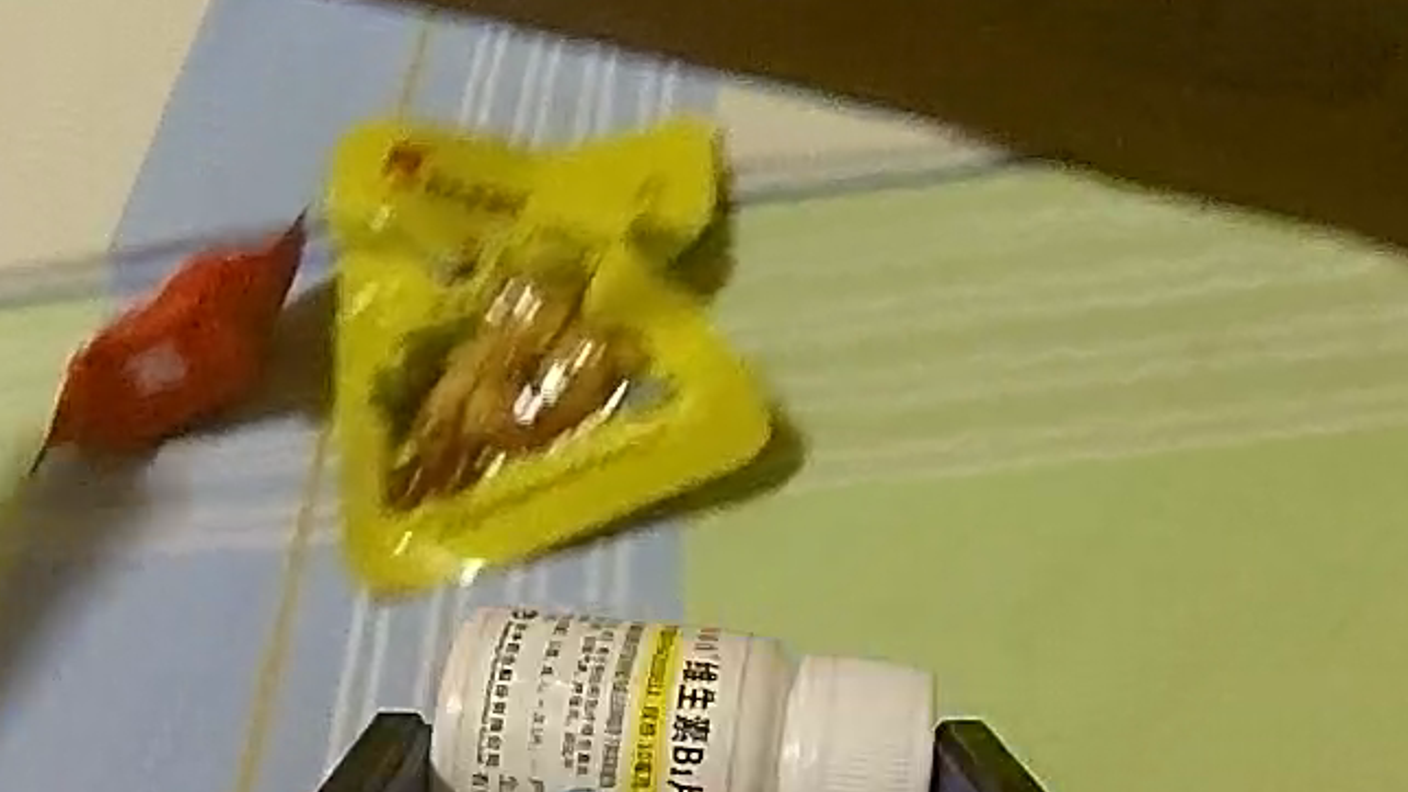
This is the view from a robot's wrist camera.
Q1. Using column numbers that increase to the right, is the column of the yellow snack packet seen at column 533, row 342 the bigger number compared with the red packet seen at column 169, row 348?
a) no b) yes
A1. b

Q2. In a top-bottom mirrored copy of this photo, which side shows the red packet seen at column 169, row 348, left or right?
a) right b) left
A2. b

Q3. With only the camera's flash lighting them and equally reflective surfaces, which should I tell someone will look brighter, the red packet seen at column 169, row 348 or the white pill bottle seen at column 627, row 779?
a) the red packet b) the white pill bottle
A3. b

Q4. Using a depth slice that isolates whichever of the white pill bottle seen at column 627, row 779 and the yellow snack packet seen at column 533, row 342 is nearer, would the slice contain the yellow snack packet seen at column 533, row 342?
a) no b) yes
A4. a

